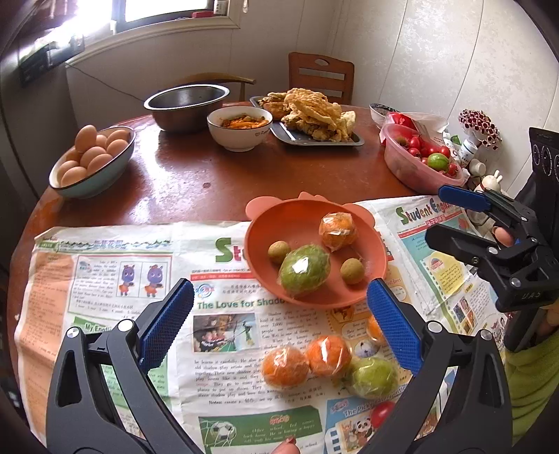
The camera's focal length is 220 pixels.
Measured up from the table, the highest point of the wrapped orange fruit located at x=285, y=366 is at 3.4 cm.
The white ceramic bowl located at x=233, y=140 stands 5.5 cm high.
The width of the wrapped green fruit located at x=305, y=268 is 5.0 cm.
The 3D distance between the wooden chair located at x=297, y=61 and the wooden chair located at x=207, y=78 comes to 46.8 cm.
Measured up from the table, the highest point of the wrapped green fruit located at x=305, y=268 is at 5.0 cm.
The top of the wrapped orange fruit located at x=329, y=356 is 4.0 cm above the table.
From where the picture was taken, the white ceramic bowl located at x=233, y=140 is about 32.5 cm away.
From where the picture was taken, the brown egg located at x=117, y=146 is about 26.3 cm away.
